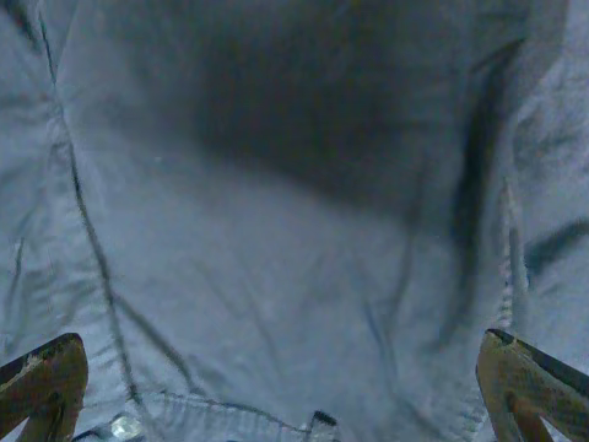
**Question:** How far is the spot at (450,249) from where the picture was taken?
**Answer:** 8.9 in.

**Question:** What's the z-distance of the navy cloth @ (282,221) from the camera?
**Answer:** 9.0 in.

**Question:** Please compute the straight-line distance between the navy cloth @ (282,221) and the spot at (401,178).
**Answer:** 2.8 in.

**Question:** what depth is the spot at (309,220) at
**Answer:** 8.9 in.

